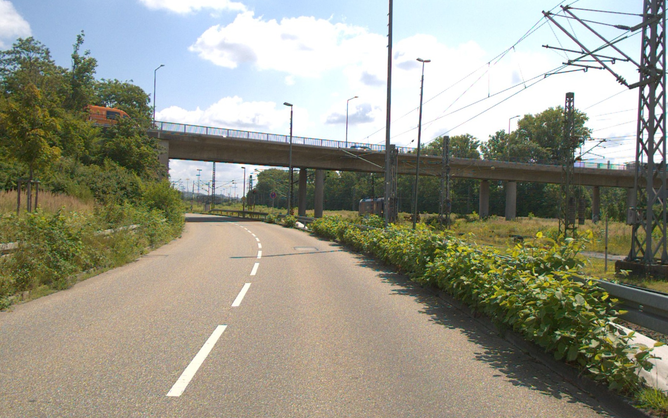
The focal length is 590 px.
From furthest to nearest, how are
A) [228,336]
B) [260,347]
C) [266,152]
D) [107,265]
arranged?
[266,152] → [107,265] → [228,336] → [260,347]

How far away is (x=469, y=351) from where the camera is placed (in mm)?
6620

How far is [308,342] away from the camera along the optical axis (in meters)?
6.86

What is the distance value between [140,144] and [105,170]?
5.53m

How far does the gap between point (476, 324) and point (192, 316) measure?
156 inches

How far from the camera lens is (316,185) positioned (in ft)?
236

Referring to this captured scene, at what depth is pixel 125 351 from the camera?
6298 mm

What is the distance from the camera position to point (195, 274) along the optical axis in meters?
13.7

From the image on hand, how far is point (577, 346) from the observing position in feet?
17.5

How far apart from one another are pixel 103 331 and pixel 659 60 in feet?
55.5

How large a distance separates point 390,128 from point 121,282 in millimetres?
13855

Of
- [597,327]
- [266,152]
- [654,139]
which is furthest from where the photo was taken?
[266,152]

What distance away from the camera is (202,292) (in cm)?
1093

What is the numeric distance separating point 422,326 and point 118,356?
12.3 ft

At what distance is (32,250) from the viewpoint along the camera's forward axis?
10171mm

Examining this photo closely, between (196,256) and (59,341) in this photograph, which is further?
(196,256)

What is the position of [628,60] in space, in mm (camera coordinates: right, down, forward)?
(8312, -3998, 16781)

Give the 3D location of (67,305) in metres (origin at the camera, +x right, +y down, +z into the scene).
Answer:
(-4.21, 1.44, 9.38)

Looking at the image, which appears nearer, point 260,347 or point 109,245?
point 260,347

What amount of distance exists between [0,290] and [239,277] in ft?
16.1

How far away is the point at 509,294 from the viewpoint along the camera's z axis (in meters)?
6.57

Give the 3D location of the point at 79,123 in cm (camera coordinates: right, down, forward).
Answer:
(-2064, -662, 4832)

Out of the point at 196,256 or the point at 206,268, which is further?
the point at 196,256
